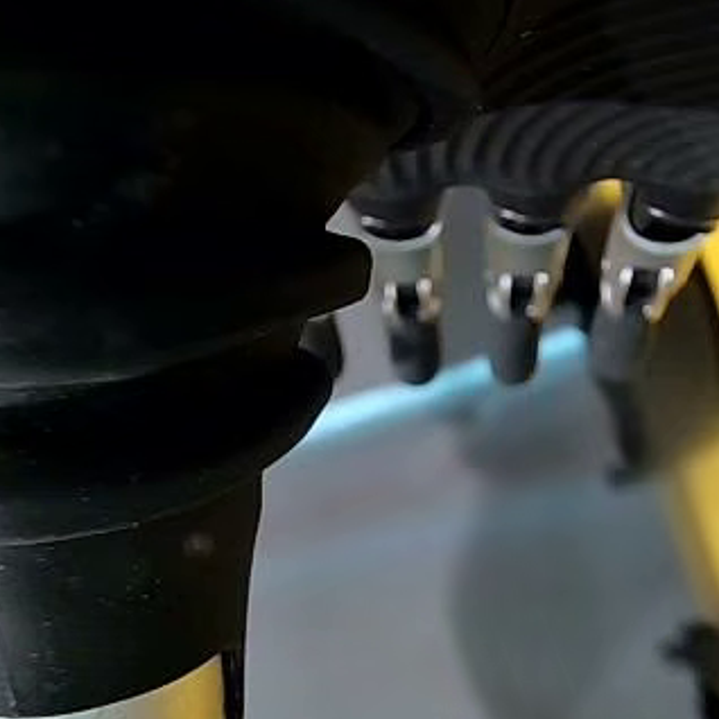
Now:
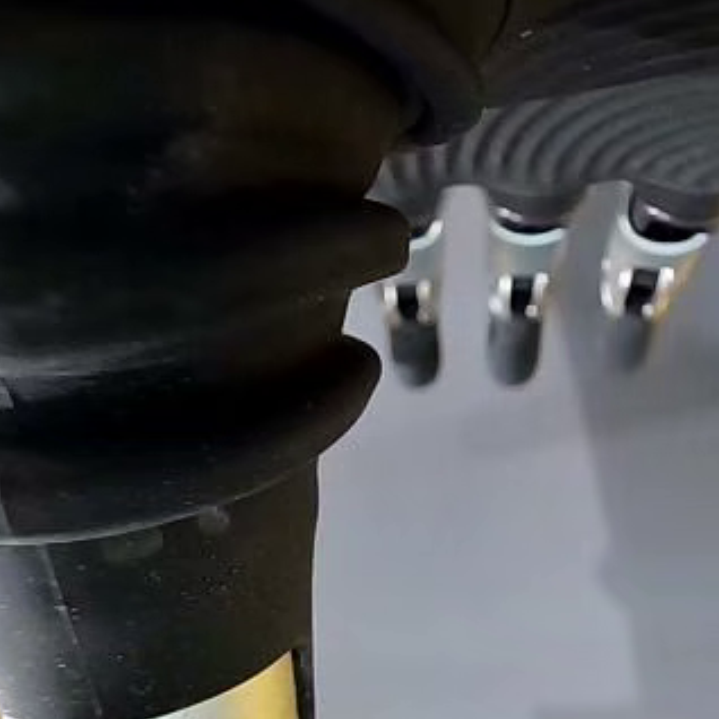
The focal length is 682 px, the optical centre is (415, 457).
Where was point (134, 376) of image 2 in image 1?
on the gripper
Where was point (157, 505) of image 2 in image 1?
on the gripper
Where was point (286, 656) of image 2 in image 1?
on the gripper
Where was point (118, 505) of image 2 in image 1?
on the gripper
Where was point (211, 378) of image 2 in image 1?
on the gripper
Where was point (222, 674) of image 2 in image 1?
on the gripper
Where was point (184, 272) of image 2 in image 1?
on the gripper
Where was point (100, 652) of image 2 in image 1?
on the gripper
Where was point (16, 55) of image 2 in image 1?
on the gripper
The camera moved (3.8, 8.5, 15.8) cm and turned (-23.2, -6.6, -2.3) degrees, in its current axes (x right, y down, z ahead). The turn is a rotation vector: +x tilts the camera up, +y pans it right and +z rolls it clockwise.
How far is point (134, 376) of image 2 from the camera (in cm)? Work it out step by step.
Same point in image 1: it moves with the camera, so can't triangulate
Depth ≈ 5.9 cm
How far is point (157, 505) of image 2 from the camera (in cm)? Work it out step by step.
Same point in image 1: it moves with the camera, so can't triangulate
Depth ≈ 6.1 cm
